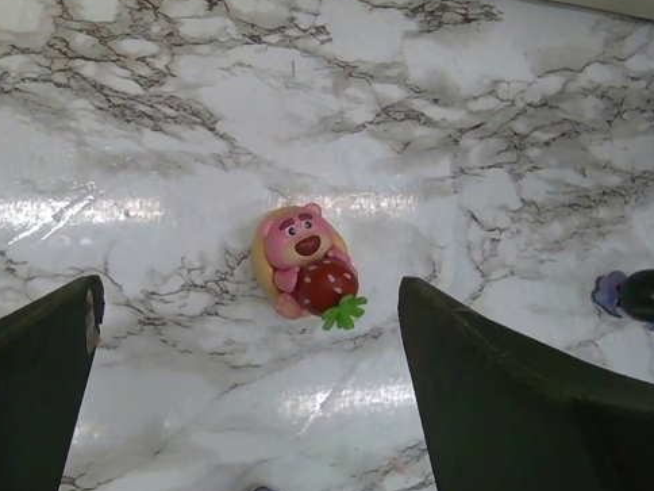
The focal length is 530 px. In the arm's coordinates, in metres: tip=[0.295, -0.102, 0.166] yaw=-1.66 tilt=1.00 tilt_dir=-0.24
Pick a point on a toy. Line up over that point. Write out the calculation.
Toy: pixel (304, 271)
Going straight down, the gripper lands at: (198, 286)
Offset right in the image: about 0.050 m
Offset up in the image: about 0.007 m
Image right, in the arm's axes = (cos(yaw), sin(yaw)) = (cos(-1.66), sin(-1.66)) = (-0.089, -0.996)
Image up, in the arm's axes = (-sin(yaw), cos(yaw)) = (0.996, -0.089)
Move = offset right * image right + offset up * image up = 0.050 * (-0.089, -0.996) + 0.007 * (0.996, -0.089) = (0.003, -0.050) m
Goal = tip + move = (0.295, -0.102) + (0.003, -0.050) = (0.298, -0.152) m
Distance to move = sqrt(0.003^2 + (-0.050)^2) = 0.050 m
Lined up to begin with (within 0.02 m)? 0.050 >= 0.02, so no
